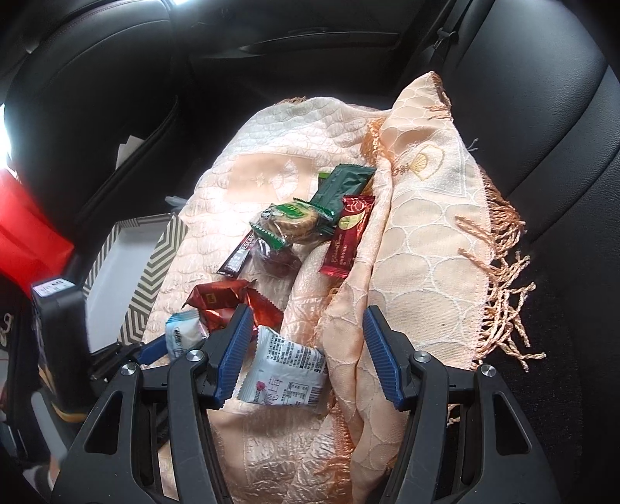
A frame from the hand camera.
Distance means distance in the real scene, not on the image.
The vector from pixel <322, 111> to pixel <460, 282> has a length of 440 millimeters.
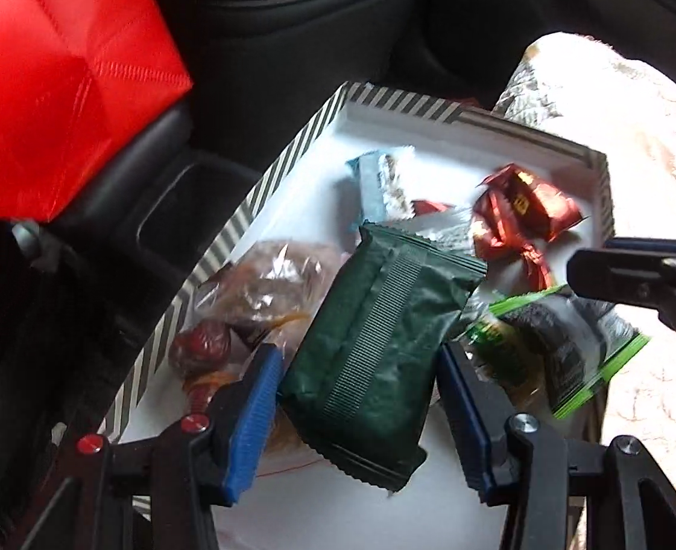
The vector from pixel <287, 324> to pixel <189, 221> has a length of 126 millimeters.
